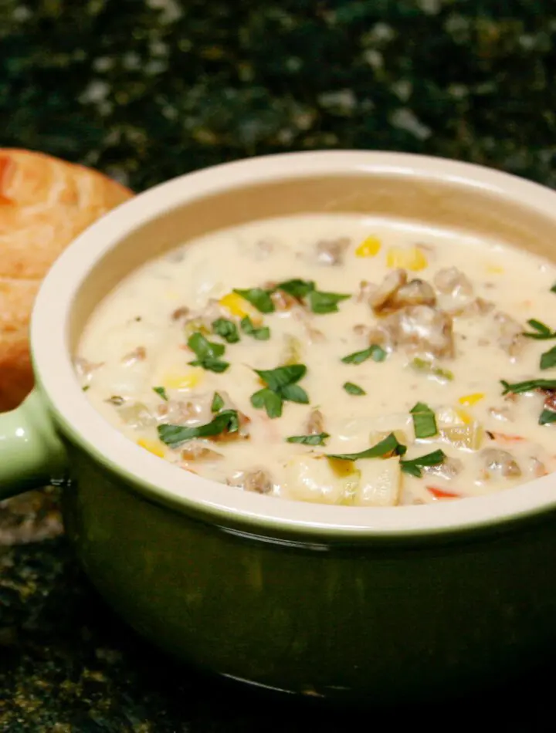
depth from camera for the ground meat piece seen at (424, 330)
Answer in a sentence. The ground meat piece seen at (424, 330) sits about 15.3 inches away.
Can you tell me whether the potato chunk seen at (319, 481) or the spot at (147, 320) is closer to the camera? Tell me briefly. The potato chunk seen at (319, 481), it seems.
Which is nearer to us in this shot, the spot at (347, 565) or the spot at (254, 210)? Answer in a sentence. That's the spot at (347, 565).
